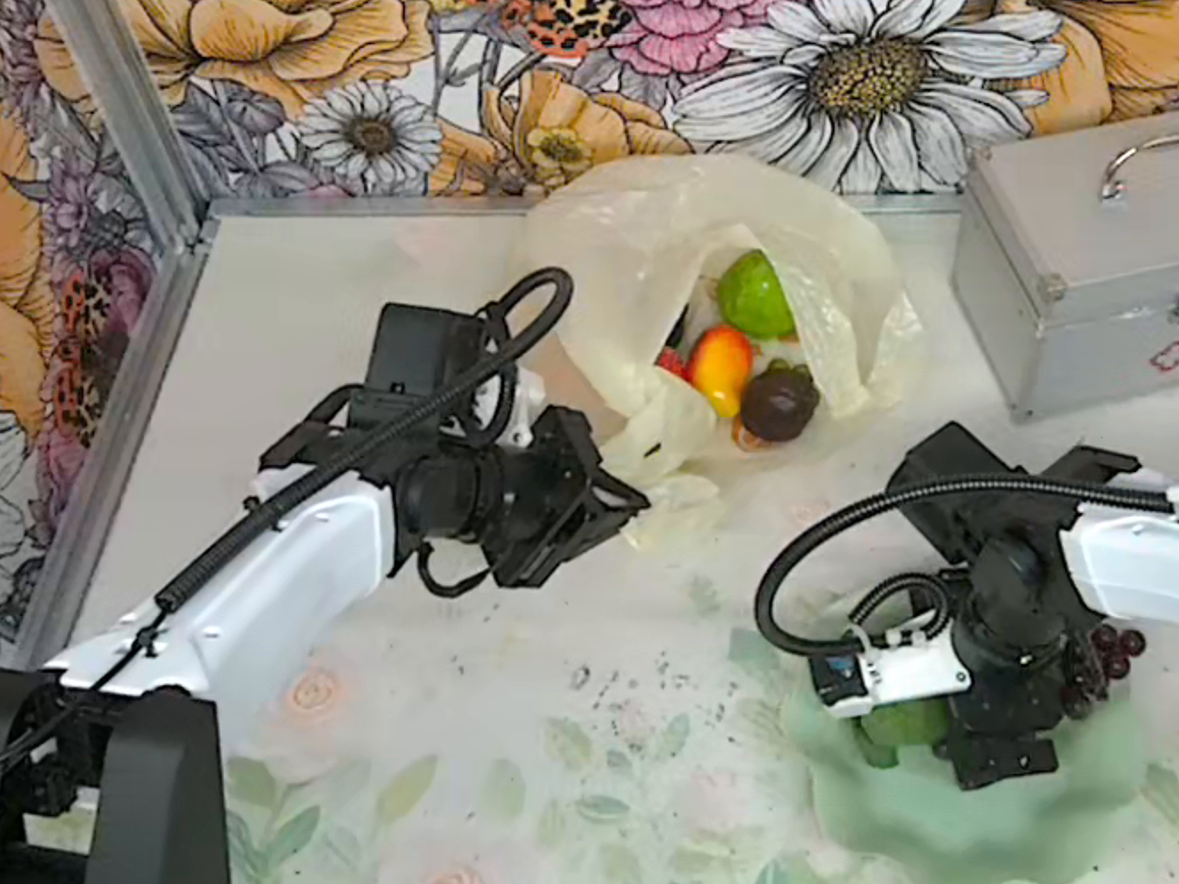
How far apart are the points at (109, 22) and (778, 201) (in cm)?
57.4
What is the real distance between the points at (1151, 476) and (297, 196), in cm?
92.0
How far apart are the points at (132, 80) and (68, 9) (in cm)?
8.4
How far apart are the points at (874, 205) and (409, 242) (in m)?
0.438
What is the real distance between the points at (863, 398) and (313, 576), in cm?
48.8
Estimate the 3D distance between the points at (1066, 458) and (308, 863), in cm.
55.2
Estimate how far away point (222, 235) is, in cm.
123.2
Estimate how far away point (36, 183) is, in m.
1.054
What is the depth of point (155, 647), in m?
0.499
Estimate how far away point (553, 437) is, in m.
0.810
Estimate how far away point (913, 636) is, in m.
0.804
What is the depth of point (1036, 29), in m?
1.151
